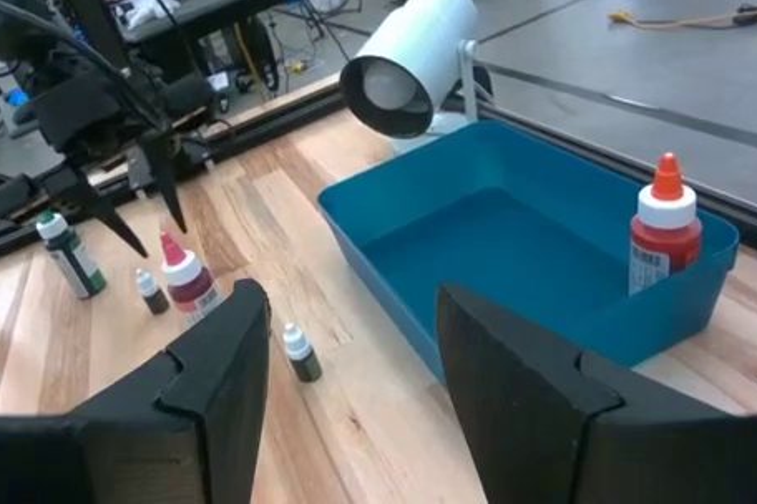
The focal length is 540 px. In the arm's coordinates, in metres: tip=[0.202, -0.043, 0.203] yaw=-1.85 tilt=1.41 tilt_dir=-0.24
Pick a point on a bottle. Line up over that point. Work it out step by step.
Bottle: pixel (668, 227)
Spot straight below the gripper: below the image
Gap right in the image ≈ 0.166 m
Gap up in the image ≈ 0.172 m
Image right, in the arm's axes = (cos(yaw), sin(yaw)) = (cos(-1.85), sin(-1.85)) = (-0.276, -0.961)
Image up, in the arm's axes = (-sin(yaw), cos(yaw)) = (0.961, -0.276)
Move = gap right × image right + gap up × image up = 0.166 × (-0.276, -0.961) + 0.172 × (0.961, -0.276) = (0.119, -0.207) m
Goal = tip + move = (0.202, -0.043) + (0.119, -0.207) = (0.321, -0.250) m
Distance to move = √(0.119² + (-0.207)²) = 0.239 m
Lined up already (within 0.02 m)? 0.239 ≥ 0.02, so no
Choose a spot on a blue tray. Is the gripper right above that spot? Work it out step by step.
Blue tray: pixel (487, 213)
Spot straight below the gripper: below the image
Gap right in the image ≈ 0.109 m
Gap up in the image ≈ 0.351 m
Image right, in the arm's axes = (cos(yaw), sin(yaw)) = (cos(-1.85), sin(-1.85)) = (-0.276, -0.961)
Image up, in the arm's axes = (-sin(yaw), cos(yaw)) = (0.961, -0.276)
Move = gap right × image right + gap up × image up = 0.109 × (-0.276, -0.961) + 0.351 × (0.961, -0.276) = (0.307, -0.202) m
Goal = tip + move = (0.202, -0.043) + (0.307, -0.202) = (0.509, -0.245) m
Distance to move = √(0.307² + (-0.202)²) = 0.367 m
Lined up (within 0.02 m)? 0.367 ≥ 0.02, so no
